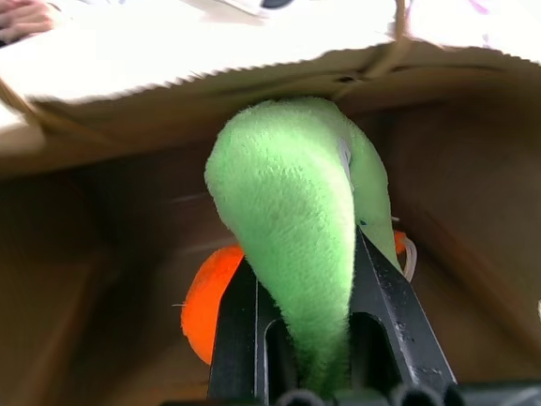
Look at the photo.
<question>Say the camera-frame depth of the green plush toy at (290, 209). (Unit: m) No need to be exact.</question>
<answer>~0.06 meters</answer>
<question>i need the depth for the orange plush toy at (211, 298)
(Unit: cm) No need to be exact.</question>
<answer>~13 centimeters</answer>
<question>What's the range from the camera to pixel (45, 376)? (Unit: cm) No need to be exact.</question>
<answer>~14 centimeters</answer>
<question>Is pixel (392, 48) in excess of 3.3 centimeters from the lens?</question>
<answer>Yes</answer>
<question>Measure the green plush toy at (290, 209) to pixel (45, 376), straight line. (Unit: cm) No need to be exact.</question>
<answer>~13 centimeters</answer>
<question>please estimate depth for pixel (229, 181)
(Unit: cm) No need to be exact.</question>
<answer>~6 centimeters</answer>
